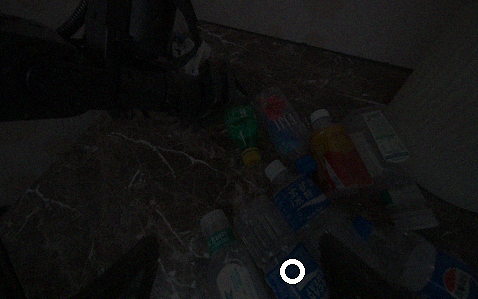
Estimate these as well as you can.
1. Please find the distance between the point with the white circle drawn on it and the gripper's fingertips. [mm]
131 millimetres
